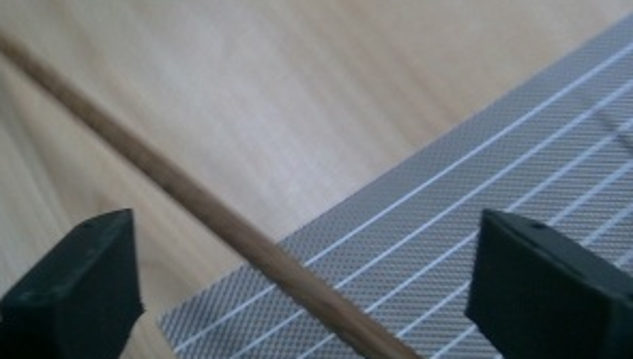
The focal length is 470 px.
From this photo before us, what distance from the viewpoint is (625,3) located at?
229 millimetres

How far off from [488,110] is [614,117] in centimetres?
5.3

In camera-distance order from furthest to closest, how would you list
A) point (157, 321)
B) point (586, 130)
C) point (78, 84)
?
point (586, 130) → point (78, 84) → point (157, 321)

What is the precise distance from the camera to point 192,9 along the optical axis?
0.199 metres

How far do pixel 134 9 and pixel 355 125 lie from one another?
106 millimetres

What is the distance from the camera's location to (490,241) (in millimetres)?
94

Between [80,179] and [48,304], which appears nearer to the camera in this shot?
[48,304]

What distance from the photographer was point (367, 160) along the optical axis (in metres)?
0.186

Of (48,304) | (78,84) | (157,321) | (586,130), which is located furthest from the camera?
(586,130)

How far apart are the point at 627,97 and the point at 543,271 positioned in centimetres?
16.7

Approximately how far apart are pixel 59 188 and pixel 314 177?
0.096m

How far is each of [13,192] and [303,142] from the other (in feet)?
0.364

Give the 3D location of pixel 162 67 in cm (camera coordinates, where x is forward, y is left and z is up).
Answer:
(18.8, 6.4, 4.6)

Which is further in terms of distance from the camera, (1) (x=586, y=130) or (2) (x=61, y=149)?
(1) (x=586, y=130)

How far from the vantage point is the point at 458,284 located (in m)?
0.173

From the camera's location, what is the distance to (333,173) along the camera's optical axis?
18.2cm

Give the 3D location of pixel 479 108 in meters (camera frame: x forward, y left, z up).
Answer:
(0.200, -0.065, 0.028)

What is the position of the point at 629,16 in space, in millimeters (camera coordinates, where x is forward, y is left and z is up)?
(227, -137, 71)

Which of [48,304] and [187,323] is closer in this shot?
[48,304]

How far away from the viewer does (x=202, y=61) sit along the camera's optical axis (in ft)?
0.629

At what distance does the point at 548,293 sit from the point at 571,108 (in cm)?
15.1

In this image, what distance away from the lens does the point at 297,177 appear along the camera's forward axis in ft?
0.588

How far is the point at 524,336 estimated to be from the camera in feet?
0.276
